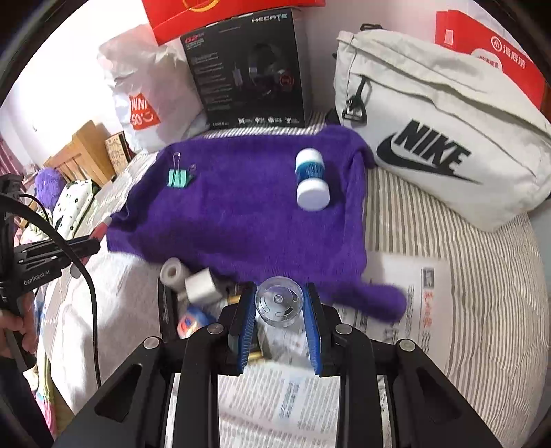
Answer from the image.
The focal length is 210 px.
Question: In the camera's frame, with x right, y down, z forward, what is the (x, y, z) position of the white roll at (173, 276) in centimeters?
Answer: -11.0, 4.3, 19.6

